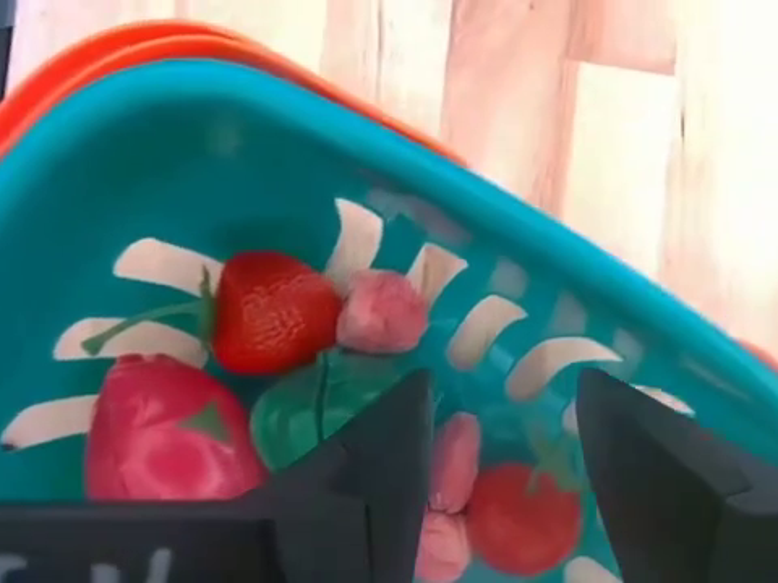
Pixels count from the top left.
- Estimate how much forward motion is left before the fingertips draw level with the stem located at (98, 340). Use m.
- Roughly 0.039 m ahead of the tips.
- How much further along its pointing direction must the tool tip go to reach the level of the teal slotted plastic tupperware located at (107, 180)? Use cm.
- 2.1 cm along the approach axis.
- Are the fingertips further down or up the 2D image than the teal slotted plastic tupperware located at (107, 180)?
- The fingertips are further down in the 2D image.
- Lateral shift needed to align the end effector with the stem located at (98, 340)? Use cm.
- Close to 11.5 cm left.
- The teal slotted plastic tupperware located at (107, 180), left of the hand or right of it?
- The answer is left.
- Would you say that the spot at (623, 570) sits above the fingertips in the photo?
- No.
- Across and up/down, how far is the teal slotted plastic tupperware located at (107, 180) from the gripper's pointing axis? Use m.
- It's 0.089 m left and 0.039 m up in the gripper's frame.
